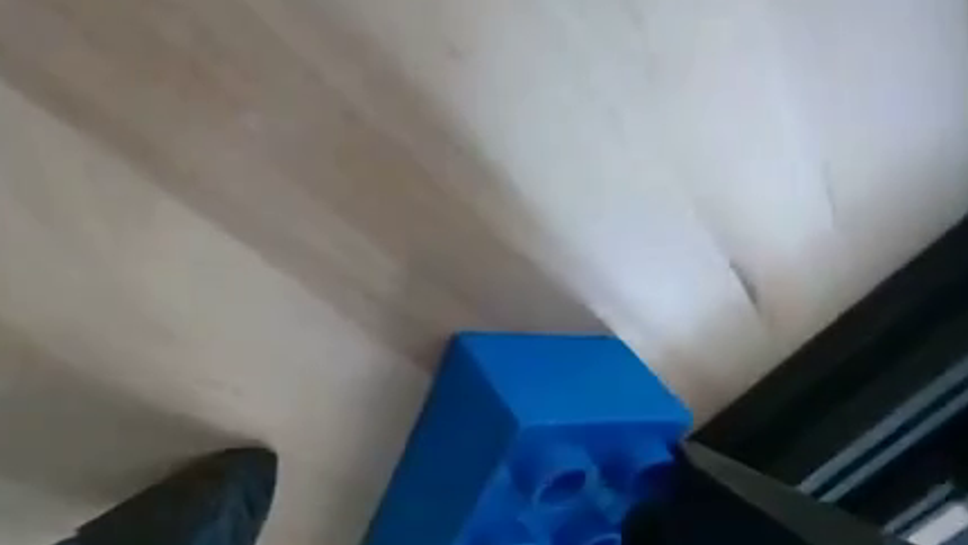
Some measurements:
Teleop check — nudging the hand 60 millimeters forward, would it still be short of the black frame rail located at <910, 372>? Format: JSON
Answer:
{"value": false}
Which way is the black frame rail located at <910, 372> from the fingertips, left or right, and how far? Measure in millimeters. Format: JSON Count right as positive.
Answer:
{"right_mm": 86}
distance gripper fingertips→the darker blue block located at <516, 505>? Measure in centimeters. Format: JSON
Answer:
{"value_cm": 1.2}
